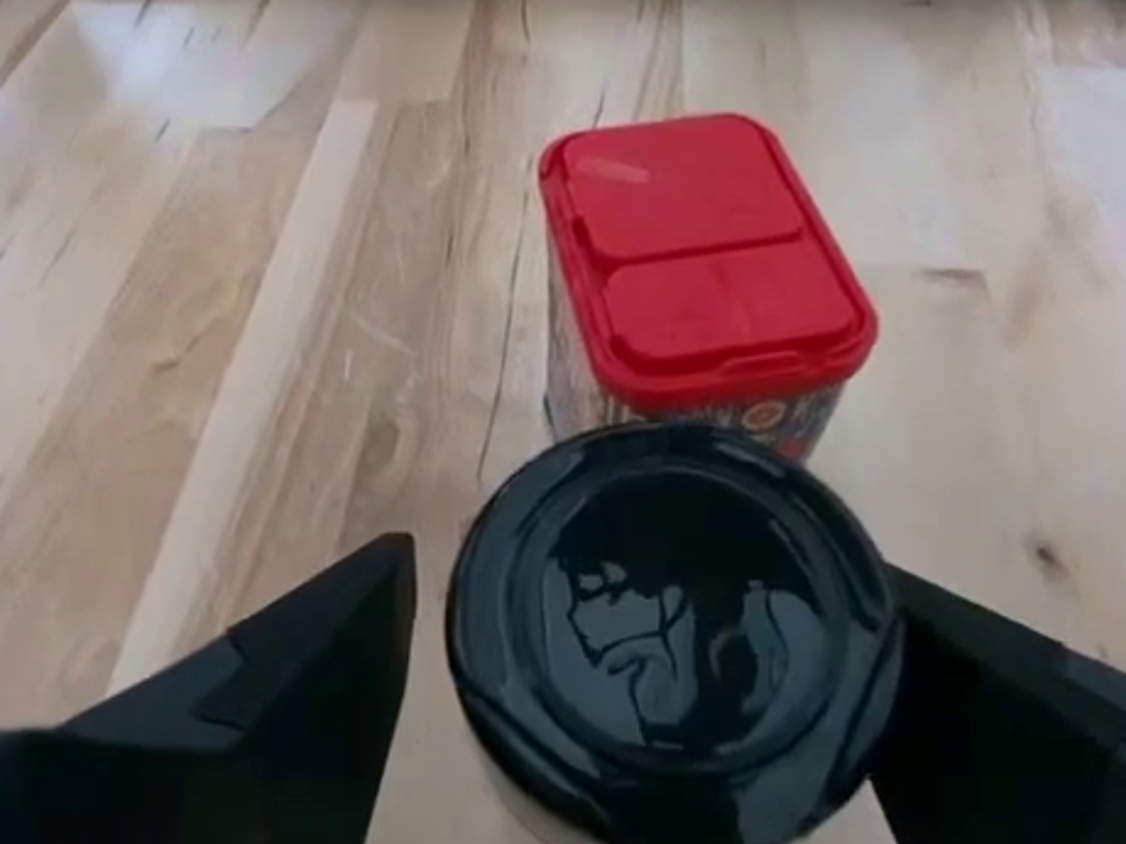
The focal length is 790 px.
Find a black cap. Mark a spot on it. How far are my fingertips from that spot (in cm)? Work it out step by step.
Where the fingertips would meet: at (620, 574), depth ≈ 10.9 cm
Black cap: at (674, 625), depth ≈ 7.3 cm
Forward = object depth − fingertip depth = 7.3 − 10.9 = -3.6 cm
Right of the fingertips ≈ 0.2 cm
Down from the fingertips ≈ -0.1 cm
Total distance = √(forward² + right² + down²) = √((-3.6)² + 0.2² + (-0.1)²) = 3.6 cm
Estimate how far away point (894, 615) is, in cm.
7.4
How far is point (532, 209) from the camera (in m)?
0.26
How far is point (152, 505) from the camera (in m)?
0.20
